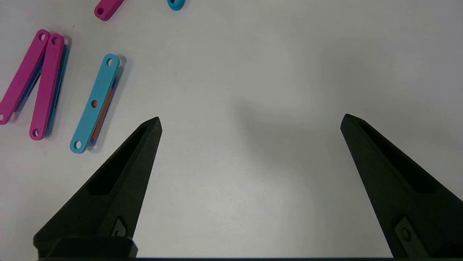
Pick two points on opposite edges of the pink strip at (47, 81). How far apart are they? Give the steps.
Physical span ≈ 12.8 cm
Opposite edges: (36, 140), (57, 34)
Span in the image = √((57 − 36)² + (140 − 34)²) = 108 px
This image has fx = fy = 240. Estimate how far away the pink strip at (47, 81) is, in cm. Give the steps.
Depth = focal length × physical span ÷ span in the image = 240 × 12.8 ÷ 108 = 28.4 cm
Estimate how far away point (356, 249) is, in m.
0.214
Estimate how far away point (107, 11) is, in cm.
27.2
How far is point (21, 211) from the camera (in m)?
0.287
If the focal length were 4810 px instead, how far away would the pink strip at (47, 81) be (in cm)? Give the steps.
Depth = focal length × physical span ÷ span in the image = 4810 × 12.8 ÷ 108 = 570.1 cm
